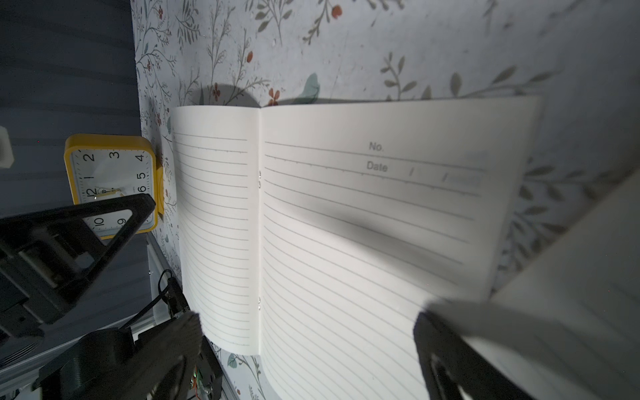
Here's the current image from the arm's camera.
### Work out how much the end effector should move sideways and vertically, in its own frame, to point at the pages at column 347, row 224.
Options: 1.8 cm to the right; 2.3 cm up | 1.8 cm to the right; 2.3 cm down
1.8 cm to the right; 2.3 cm up

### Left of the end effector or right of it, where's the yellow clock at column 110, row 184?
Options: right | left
left

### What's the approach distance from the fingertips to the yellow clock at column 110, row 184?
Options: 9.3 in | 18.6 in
9.3 in

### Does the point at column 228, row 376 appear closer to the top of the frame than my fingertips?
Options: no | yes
no

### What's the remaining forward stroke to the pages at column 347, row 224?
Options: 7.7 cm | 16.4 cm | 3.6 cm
3.6 cm

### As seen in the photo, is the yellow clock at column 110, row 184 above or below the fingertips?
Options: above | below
above

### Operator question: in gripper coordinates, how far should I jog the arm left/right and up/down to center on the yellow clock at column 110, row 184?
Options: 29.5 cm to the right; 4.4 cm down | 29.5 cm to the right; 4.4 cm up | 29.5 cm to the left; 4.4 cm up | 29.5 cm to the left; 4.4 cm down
29.5 cm to the left; 4.4 cm down

